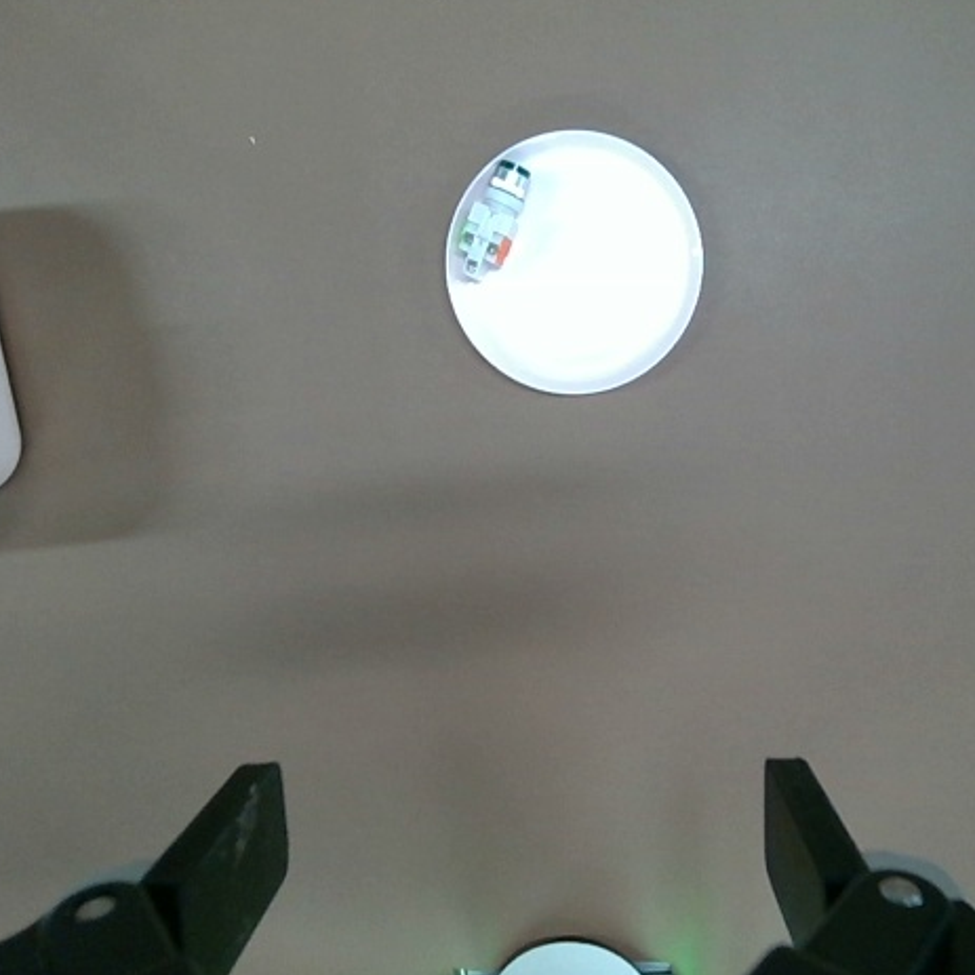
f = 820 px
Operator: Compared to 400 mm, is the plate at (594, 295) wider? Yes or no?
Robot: no
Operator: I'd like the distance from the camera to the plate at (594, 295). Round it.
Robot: 60 cm
